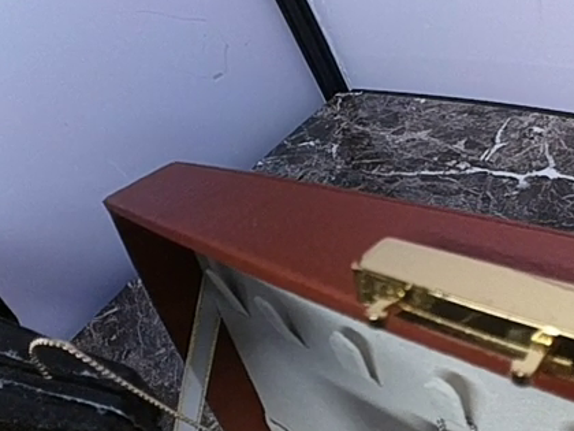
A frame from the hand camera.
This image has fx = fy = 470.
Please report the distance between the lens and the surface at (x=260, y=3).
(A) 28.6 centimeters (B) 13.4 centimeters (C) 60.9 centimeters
C
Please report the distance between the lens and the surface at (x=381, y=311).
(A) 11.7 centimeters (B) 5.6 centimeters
B
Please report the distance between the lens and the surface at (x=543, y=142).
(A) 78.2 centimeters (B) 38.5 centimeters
B
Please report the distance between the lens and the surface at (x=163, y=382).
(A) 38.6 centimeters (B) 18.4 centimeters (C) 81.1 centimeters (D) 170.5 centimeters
A
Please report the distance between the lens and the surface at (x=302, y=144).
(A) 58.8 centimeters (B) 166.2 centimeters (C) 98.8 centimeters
A
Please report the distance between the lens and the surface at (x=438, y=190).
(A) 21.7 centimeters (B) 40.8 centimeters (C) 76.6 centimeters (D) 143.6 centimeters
B
